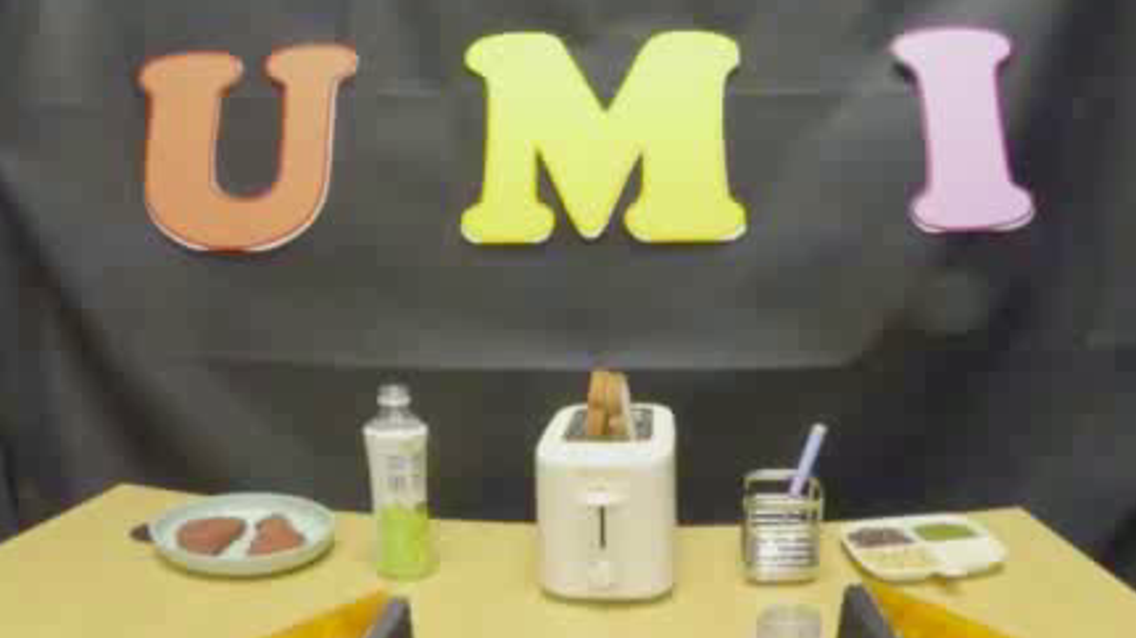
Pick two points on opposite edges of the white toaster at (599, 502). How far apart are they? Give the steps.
Actual size ≈ 11.5 cm
Opposite edges: (539, 502), (673, 502)
Size in the image = 673 − 539 = 134 px
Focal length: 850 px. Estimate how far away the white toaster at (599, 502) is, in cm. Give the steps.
Distance from the camera = focal length × actual size ÷ size in the image = 850 × 11.5 ÷ 134 = 72.9 cm
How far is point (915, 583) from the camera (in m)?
0.700
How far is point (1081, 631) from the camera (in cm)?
56.0
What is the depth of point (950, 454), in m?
0.989
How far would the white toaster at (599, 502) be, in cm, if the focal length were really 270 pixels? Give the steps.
Distance from the camera = focal length × actual size ÷ size in the image = 270 × 11.5 ÷ 134 = 23.2 cm
